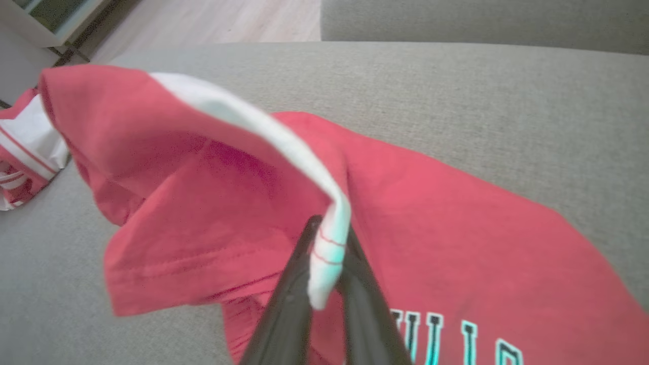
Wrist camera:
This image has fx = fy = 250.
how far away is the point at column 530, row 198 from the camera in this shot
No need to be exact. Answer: 13 centimetres
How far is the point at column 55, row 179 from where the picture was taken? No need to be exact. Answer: 28 centimetres
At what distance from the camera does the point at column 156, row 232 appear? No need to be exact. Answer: 10 centimetres
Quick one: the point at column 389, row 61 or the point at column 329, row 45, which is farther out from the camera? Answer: The point at column 329, row 45
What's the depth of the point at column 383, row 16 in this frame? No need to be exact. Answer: 34 centimetres
